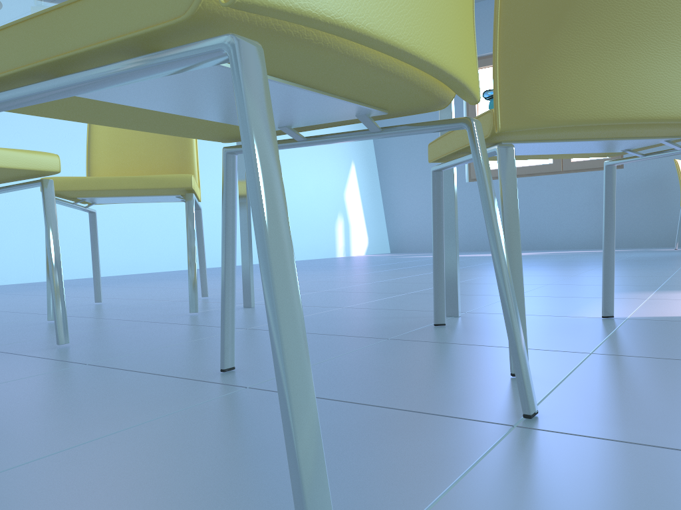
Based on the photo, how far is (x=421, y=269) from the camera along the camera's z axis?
327cm

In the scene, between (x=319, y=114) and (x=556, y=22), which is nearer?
(x=319, y=114)

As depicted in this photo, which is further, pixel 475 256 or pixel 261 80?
pixel 475 256

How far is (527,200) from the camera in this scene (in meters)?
5.74

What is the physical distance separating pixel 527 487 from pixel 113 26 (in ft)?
1.46

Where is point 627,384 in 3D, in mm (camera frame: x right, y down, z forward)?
(349, 158, 718)

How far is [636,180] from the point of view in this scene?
17.1 ft

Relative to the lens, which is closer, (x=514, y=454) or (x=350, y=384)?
(x=514, y=454)

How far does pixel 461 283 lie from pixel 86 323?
1.33 metres

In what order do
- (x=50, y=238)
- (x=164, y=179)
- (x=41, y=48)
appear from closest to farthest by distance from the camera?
(x=41, y=48) → (x=50, y=238) → (x=164, y=179)

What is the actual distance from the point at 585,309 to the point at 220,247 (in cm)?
352

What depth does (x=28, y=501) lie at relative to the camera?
0.45 m

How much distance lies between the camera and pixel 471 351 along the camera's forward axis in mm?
954

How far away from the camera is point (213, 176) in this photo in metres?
4.52

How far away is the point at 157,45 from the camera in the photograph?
410mm

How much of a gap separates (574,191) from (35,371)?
5.34 meters

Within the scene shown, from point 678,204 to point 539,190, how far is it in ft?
3.86

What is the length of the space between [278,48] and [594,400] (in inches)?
20.1

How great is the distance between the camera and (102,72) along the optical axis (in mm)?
408

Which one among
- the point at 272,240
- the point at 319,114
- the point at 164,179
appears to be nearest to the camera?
the point at 272,240

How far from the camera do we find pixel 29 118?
3413 mm

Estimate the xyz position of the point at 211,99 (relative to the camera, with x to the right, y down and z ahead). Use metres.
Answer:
(-0.12, -0.15, 0.56)

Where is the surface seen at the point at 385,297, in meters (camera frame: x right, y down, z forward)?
(0.14, 0.13, 1.83)
